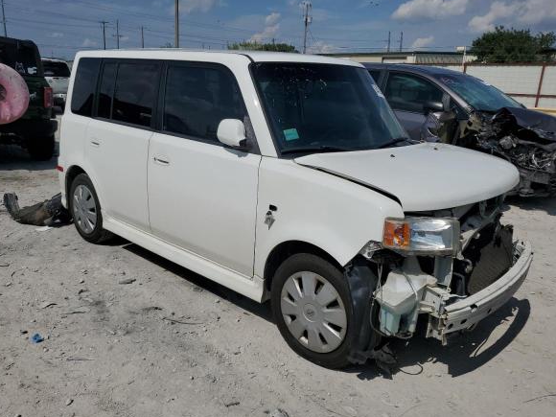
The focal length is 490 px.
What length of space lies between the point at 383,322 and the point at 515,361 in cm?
130

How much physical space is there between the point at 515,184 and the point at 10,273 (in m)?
4.50

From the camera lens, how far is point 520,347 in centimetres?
376

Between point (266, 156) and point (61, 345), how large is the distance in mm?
1999

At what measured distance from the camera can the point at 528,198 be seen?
27.0ft

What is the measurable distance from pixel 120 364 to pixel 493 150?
6145 mm

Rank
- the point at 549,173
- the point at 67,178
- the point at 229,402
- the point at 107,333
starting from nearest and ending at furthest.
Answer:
1. the point at 229,402
2. the point at 107,333
3. the point at 67,178
4. the point at 549,173

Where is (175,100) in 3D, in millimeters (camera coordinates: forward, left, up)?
(4171, 858, 910)

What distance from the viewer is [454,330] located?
2.93 metres

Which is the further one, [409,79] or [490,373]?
[409,79]

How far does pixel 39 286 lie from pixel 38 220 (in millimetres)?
1873

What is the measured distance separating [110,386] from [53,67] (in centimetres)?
1801

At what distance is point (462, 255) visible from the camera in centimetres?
332

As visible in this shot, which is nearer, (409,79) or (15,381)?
(15,381)

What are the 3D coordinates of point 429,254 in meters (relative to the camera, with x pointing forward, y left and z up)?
(2.91, -0.90, -0.27)

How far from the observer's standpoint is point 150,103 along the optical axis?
439 cm

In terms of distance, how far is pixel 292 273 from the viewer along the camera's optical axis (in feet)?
11.0

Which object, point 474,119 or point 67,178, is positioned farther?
point 474,119

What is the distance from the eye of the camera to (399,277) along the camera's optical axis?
2.95 meters

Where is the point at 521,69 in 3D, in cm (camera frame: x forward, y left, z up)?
(2770, -1368, 779)

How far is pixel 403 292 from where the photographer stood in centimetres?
289

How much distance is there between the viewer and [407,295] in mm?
2880

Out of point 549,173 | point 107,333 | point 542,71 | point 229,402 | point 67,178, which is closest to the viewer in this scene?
point 229,402
